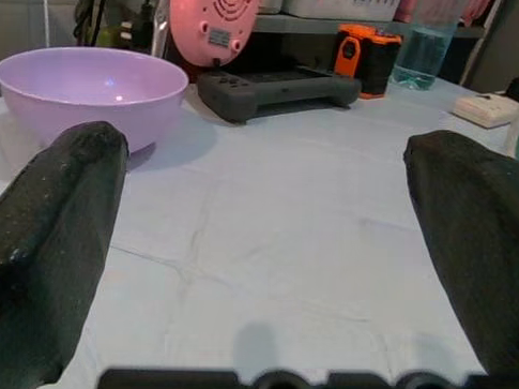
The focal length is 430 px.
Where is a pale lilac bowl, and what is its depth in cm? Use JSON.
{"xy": [56, 89], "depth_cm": 37.8}
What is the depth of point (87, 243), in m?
0.074
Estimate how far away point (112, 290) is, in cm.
22.8
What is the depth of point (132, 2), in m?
0.561
